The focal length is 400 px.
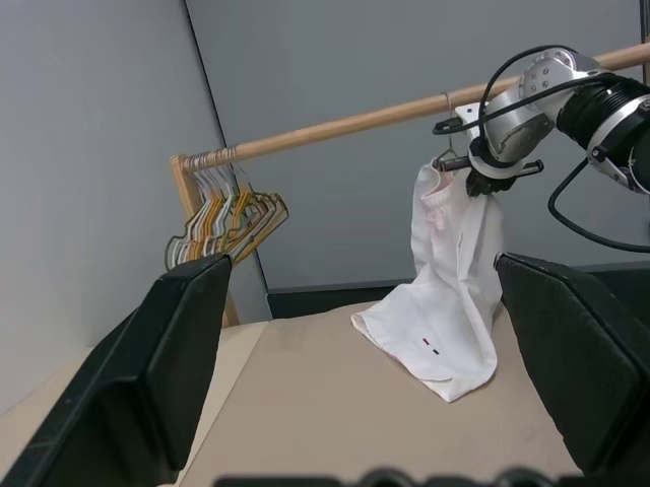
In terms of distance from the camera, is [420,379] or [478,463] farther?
[420,379]

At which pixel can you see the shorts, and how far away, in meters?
(452,294), 0.585 meters

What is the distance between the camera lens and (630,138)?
31.0 centimetres

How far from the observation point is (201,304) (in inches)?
3.18

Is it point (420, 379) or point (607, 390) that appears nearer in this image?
point (607, 390)

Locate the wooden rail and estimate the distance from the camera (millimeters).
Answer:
(405, 114), 604 millimeters

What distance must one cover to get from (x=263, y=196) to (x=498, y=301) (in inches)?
18.03

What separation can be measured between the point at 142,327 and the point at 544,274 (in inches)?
3.11

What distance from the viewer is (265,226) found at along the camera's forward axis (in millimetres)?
749

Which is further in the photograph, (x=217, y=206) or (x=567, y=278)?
(x=217, y=206)

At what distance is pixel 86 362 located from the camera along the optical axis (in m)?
0.064

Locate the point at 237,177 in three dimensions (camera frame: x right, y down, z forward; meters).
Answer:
(-0.153, -0.122, 0.709)

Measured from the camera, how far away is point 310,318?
0.688 m

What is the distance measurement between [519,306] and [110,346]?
87 millimetres

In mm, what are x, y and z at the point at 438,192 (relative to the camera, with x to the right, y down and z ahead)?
(156, -73, 543)

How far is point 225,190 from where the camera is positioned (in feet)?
2.353

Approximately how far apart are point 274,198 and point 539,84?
1.719 feet

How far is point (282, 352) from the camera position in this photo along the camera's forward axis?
1.961ft

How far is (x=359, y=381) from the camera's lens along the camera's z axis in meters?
0.481
